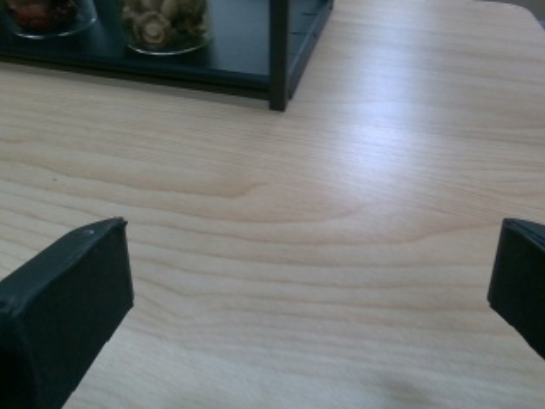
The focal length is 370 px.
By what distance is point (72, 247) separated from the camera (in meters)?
0.072

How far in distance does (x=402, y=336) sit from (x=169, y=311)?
82 millimetres

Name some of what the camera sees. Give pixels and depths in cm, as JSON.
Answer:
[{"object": "brown jar", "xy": [166, 26], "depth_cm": 24.8}]

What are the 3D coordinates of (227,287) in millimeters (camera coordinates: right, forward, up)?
(-17, 139, -31)

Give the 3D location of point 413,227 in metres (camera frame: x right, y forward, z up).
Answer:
(0.062, 0.161, -0.010)

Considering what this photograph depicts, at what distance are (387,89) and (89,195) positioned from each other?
19.3cm

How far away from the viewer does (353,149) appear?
0.658ft

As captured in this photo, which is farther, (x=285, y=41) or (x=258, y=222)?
(x=285, y=41)

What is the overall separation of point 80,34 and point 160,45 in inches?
3.00

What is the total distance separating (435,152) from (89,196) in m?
0.177

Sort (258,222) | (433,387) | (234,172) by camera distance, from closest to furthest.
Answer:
(433,387) → (258,222) → (234,172)

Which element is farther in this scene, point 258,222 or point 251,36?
point 251,36

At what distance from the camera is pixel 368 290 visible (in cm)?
13.9

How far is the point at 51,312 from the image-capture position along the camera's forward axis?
6.1cm

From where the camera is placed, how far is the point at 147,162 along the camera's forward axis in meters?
0.189

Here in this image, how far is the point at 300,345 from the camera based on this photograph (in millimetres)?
124

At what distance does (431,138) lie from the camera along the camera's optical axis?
0.684 ft

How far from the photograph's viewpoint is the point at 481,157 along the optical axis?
0.648 ft
